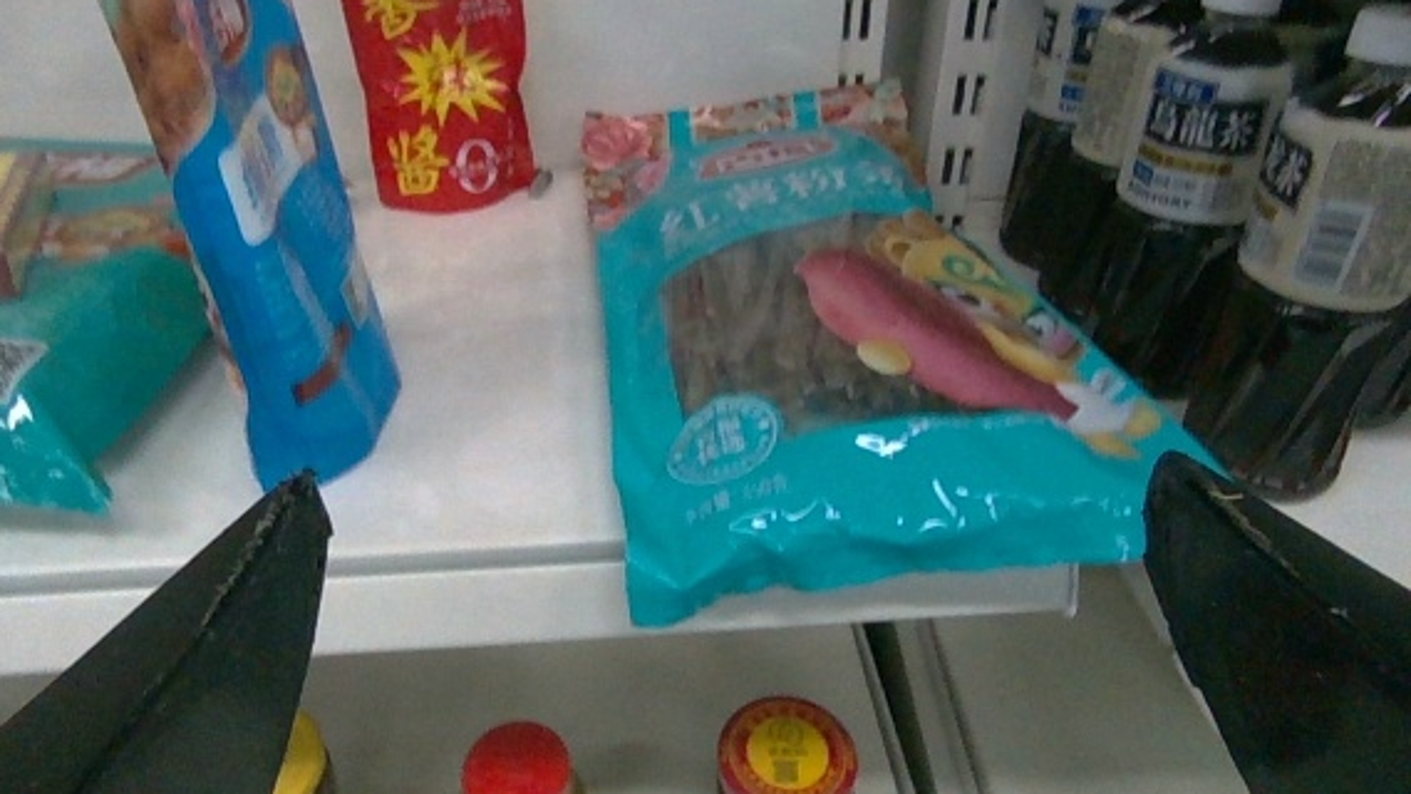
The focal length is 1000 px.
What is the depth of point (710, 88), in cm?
63.0
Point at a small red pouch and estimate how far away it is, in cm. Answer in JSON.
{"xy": [432, 8], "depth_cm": 54.7}
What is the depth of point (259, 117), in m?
0.35
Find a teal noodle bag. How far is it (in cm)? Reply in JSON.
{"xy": [851, 405], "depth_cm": 35.0}
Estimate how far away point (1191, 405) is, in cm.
46.7
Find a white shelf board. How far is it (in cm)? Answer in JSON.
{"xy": [477, 519], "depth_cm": 35.8}
